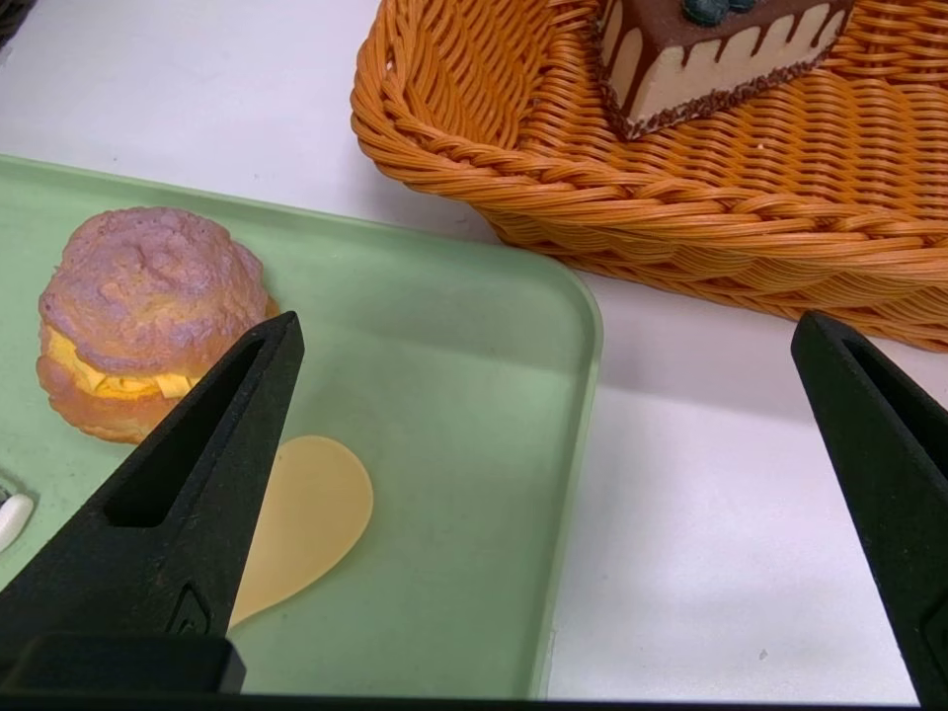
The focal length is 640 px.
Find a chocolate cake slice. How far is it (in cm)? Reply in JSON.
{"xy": [693, 52], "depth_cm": 23.0}
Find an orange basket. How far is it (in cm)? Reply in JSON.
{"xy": [860, 159], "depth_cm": 26.1}
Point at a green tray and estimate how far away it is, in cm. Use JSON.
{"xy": [451, 324], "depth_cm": 24.8}
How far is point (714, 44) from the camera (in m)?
0.23
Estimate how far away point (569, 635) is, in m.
0.20
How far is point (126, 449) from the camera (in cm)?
22.7
